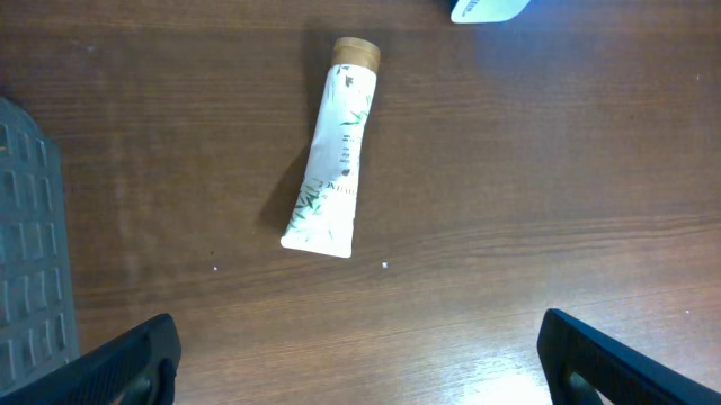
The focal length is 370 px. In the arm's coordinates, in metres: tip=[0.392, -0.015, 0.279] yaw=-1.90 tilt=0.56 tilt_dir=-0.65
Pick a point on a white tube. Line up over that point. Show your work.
White tube: at (319, 232)
Where the gripper would land: (305, 255)
Error right in the picture: about 0.012 m
Error up in the picture: about 0.025 m
Picture right, in the arm's axes = (cos(yaw), sin(yaw)) = (cos(-1.90), sin(-1.90)) = (-0.323, -0.946)
Picture up, in the arm's axes = (-sin(yaw), cos(yaw)) = (0.946, -0.323)
Move = error right * picture right + error up * picture up = 0.012 * (-0.323, -0.946) + 0.025 * (0.946, -0.323) = (0.020, -0.019) m
Target = tip + move = (0.392, -0.015) + (0.020, -0.019) = (0.412, -0.034) m
Distance to move = sqrt(0.020^2 + (-0.019)^2) = 0.028 m
Lined up before the move (within 0.02 m)? 0.028 >= 0.02, so no
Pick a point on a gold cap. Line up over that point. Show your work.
Gold cap: at (354, 51)
Where the gripper would land: (305, 255)
Error right in the picture: about 0.039 m
Error up in the picture: about 0.197 m
Picture right, in the arm's axes = (cos(yaw), sin(yaw)) = (cos(-1.90), sin(-1.90)) = (-0.323, -0.946)
Picture up, in the arm's axes = (-sin(yaw), cos(yaw)) = (0.946, -0.323)
Move = error right * picture right + error up * picture up = 0.039 * (-0.323, -0.946) + 0.197 * (0.946, -0.323) = (0.174, -0.101) m
Target = tip + move = (0.392, -0.015) + (0.174, -0.101) = (0.566, -0.116) m
Distance to move = sqrt(0.174^2 + (-0.101)^2) = 0.201 m
Lined up before the move (within 0.02 m)? 0.201 >= 0.02, so no
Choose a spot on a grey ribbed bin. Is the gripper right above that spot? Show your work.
Grey ribbed bin: at (38, 333)
Where the gripper would land: (305, 255)
Error right in the picture: about -0.189 m
Error up in the picture: about -0.049 m
Picture right, in the arm's axes = (cos(yaw), sin(yaw)) = (cos(-1.90), sin(-1.90)) = (-0.323, -0.946)
Picture up, in the arm's axes = (-sin(yaw), cos(yaw)) = (0.946, -0.323)
Move = error right * picture right + error up * picture up = -0.189 * (-0.323, -0.946) + (-0.049) * (0.946, -0.323) = (0.015, 0.195) m
Target = tip + move = (0.392, -0.015) + (0.015, 0.195) = (0.407, 0.180) m
Distance to move = sqrt(0.015^2 + 0.195^2) = 0.196 m
Lined up (within 0.02 m)? 0.196 >= 0.02, so no
